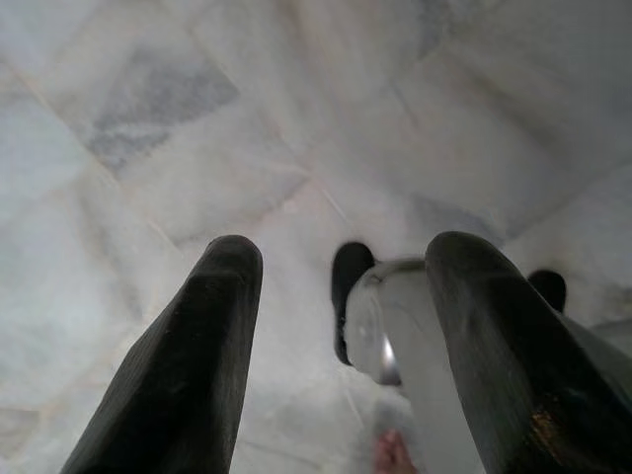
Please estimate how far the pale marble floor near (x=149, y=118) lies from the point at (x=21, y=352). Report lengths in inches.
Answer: Approximately 17.0 in.
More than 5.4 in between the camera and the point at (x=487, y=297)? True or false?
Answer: False.
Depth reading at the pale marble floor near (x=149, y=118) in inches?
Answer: Approximately 25.1 in.
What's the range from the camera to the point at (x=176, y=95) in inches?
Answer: Approximately 25.0 in.
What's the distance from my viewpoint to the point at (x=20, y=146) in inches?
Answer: Approximately 25.3 in.
